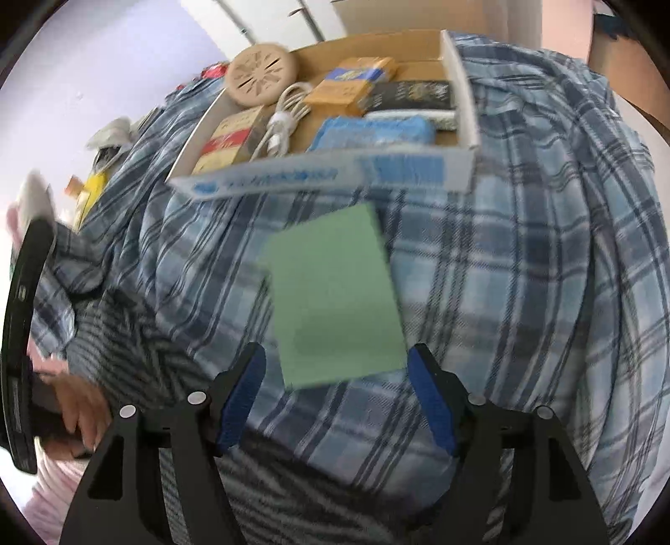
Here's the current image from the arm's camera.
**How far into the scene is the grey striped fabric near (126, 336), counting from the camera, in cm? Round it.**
17 centimeters

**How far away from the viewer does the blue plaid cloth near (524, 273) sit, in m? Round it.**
0.11 meters

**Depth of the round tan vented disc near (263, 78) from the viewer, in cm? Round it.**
21 centimeters

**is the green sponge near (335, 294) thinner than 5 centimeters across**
No

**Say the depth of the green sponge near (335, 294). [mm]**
136 millimeters

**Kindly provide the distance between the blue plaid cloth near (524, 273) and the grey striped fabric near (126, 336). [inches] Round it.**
12 inches

